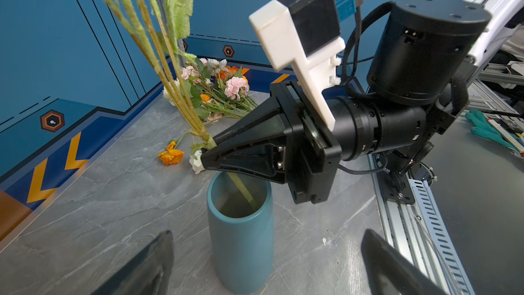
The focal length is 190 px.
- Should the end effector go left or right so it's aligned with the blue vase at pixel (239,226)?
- left
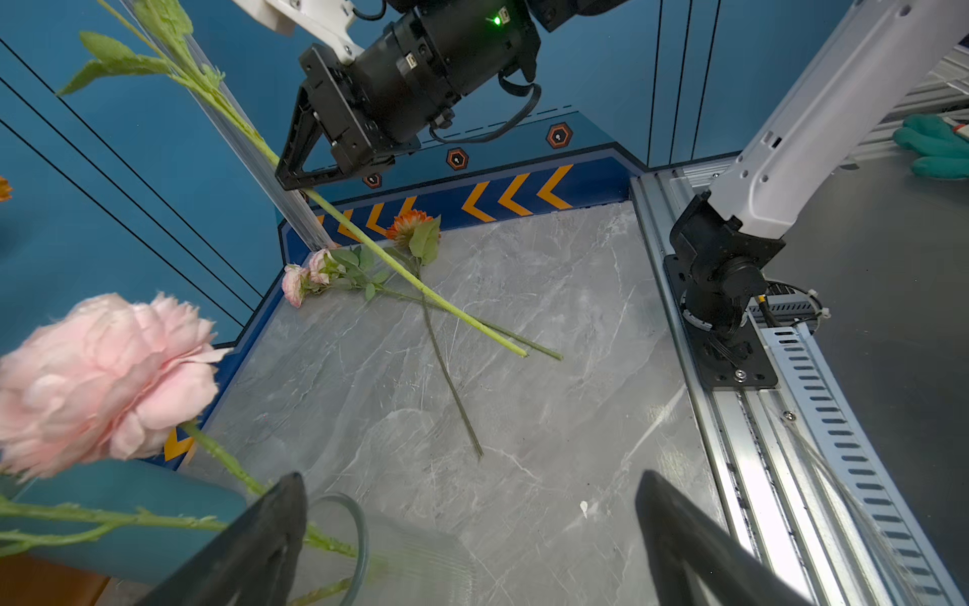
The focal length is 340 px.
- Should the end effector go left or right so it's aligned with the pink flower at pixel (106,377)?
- left
